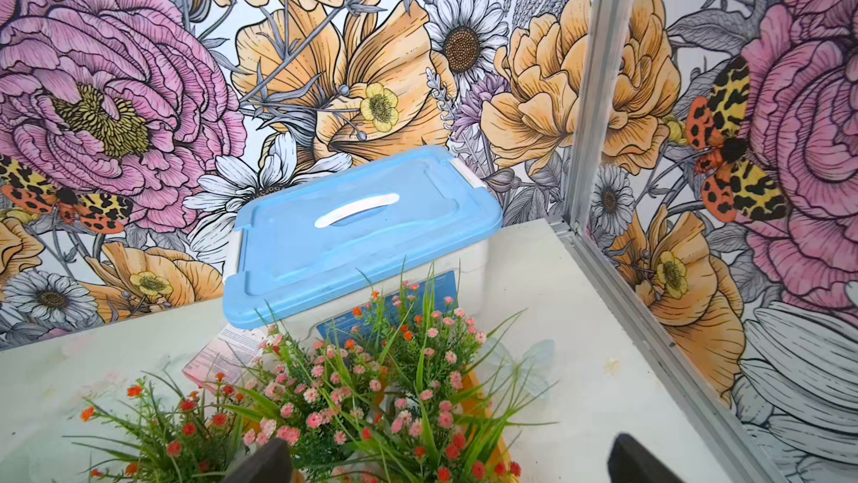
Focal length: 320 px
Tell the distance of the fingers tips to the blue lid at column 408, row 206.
32.9 centimeters.
